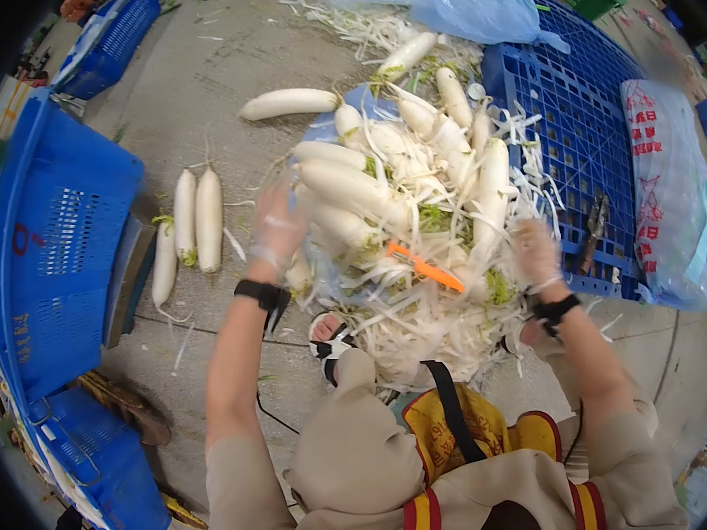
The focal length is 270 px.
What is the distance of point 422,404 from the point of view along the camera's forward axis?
16.23 inches

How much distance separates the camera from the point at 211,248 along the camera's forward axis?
0.576 meters

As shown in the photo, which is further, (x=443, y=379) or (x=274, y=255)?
(x=443, y=379)

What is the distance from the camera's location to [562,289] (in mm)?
321

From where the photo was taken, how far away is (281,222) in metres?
0.368

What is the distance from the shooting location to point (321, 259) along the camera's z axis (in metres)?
0.587

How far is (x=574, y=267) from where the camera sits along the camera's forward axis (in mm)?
453

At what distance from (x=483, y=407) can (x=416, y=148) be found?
508 mm

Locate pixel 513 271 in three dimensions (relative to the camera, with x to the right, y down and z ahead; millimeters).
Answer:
(305, 11, 454)

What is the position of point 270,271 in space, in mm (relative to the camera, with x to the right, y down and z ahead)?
(-111, 8, 348)

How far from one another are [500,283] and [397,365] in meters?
0.258

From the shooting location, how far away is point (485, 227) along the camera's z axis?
447mm

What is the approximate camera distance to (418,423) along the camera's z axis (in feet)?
1.300

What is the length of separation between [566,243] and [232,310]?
636 millimetres

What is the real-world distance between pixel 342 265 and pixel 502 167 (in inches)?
14.68

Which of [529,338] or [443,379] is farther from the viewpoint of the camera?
[529,338]

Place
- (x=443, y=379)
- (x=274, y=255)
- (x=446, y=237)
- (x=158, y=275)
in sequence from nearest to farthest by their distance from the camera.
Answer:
(x=274, y=255) < (x=443, y=379) < (x=446, y=237) < (x=158, y=275)

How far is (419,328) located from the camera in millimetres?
521

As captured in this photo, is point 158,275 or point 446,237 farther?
point 158,275

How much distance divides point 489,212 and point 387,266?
21.6 cm

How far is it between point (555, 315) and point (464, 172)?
0.316 metres

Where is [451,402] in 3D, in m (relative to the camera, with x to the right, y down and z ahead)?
(0.163, 0.234, 0.397)

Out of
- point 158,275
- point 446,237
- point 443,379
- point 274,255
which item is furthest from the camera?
point 158,275
